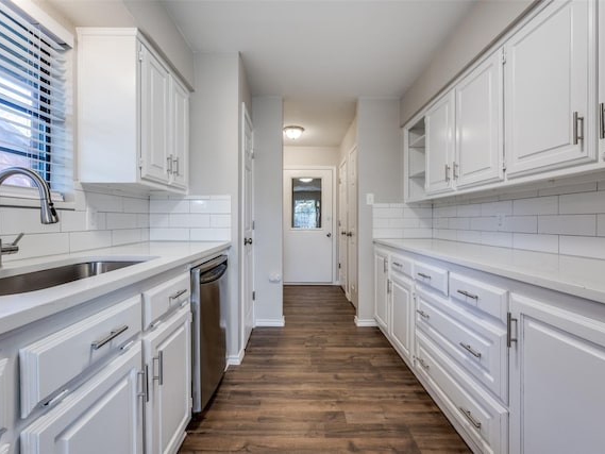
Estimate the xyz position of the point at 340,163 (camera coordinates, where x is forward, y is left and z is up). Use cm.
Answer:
(475, -62, 103)

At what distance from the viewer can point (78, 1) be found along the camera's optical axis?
4.49 ft

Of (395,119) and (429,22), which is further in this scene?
(395,119)

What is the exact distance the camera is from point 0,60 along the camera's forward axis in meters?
1.16

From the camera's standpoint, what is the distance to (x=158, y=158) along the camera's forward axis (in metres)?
1.78

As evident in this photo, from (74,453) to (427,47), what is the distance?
282 centimetres

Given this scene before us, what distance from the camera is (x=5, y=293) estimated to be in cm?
103

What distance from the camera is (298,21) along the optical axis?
191cm

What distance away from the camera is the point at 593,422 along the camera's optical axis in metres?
0.81

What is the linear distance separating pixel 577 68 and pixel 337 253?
409cm

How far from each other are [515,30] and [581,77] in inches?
20.4

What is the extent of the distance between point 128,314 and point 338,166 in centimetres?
441

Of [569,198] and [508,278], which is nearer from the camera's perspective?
[508,278]

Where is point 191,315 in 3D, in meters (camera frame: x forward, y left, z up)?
(1.50, 0.56, -0.45)

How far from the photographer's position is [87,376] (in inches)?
30.5

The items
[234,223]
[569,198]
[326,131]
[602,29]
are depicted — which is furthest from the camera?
[326,131]

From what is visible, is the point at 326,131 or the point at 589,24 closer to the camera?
the point at 589,24

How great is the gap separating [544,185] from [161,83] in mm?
2246

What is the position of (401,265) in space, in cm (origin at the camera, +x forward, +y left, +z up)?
(222, -74, -29)

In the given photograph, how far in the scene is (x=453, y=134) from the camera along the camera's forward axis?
2.09 m

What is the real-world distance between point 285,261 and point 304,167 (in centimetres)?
163

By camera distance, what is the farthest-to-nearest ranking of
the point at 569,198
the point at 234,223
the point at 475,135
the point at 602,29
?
1. the point at 234,223
2. the point at 475,135
3. the point at 569,198
4. the point at 602,29

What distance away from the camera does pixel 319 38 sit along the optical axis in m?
2.09
